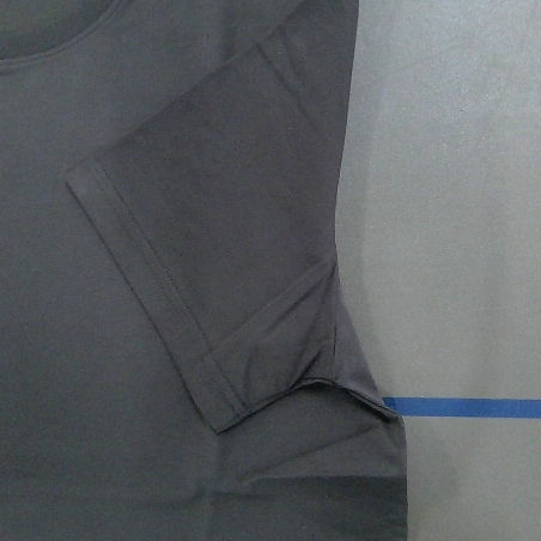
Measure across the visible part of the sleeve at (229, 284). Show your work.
Actual span ~ 19.9 cm
Opposite edges: (210, 74), (242, 419)
Span in the image = sqrt((242 - 210)**2 + (419 - 74)**2) = 346 px
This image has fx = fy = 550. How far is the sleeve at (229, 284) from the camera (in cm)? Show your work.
Depth = focal length * actual span / span in the image = 550 * 19.9 / 346 = 31.6 cm
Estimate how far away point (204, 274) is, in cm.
31.4
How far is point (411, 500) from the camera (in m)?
0.30
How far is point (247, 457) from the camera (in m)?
0.31
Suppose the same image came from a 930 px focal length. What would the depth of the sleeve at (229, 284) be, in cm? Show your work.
Depth = focal length * actual span / span in the image = 930 * 19.9 / 346 = 53.5 cm
